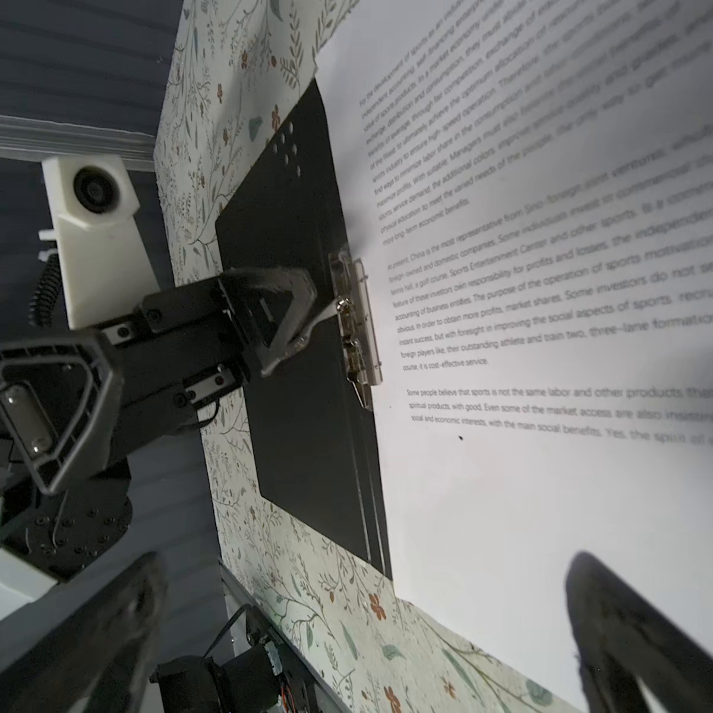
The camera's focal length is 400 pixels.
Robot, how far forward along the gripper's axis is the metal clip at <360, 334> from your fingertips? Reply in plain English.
Counting only the direction the gripper points, the metal clip at <360, 334> is ahead of the jaw tips by 6.6 inches.
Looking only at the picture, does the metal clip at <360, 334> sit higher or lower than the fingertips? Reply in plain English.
In the picture, the metal clip at <360, 334> appears higher than the fingertips.
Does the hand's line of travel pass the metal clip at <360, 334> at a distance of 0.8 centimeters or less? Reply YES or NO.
NO
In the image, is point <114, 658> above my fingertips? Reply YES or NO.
NO.
